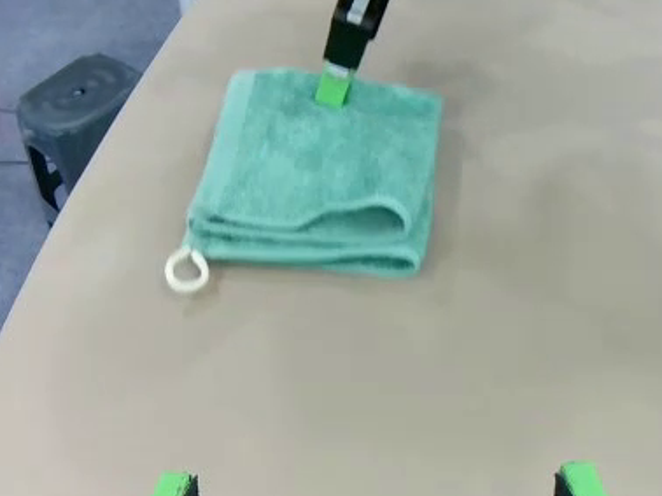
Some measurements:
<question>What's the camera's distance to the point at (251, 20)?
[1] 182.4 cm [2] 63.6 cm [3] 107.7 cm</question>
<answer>[2]</answer>
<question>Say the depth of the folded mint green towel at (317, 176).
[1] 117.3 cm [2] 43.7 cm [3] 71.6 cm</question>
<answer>[2]</answer>
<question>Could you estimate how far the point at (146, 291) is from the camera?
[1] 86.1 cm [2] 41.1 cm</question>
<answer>[2]</answer>
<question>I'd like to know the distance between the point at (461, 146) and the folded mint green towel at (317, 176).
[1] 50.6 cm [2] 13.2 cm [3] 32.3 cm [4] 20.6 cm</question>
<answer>[2]</answer>
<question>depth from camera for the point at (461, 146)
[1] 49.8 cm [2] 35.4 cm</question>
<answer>[1]</answer>
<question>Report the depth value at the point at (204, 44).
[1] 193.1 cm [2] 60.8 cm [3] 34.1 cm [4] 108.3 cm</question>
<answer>[2]</answer>
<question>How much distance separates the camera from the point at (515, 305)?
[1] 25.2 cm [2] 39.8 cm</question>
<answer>[2]</answer>
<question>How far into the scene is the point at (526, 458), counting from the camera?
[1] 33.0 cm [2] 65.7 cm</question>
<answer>[1]</answer>
